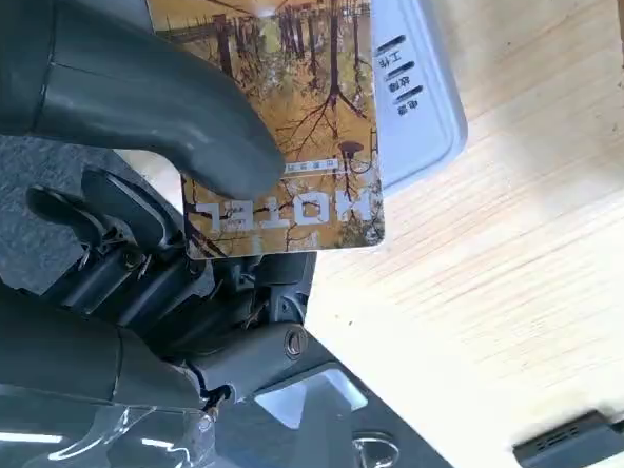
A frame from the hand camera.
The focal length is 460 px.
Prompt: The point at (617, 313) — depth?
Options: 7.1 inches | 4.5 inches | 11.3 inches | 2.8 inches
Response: 11.3 inches

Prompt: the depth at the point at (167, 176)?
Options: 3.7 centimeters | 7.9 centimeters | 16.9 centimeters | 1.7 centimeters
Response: 16.9 centimeters

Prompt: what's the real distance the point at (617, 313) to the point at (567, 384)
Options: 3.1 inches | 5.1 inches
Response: 3.1 inches

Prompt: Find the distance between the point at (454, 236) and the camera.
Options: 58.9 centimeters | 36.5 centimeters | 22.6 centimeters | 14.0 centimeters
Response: 22.6 centimeters

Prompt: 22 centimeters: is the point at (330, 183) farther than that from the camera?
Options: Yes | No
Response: No

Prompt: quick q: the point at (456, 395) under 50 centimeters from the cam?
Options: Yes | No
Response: Yes

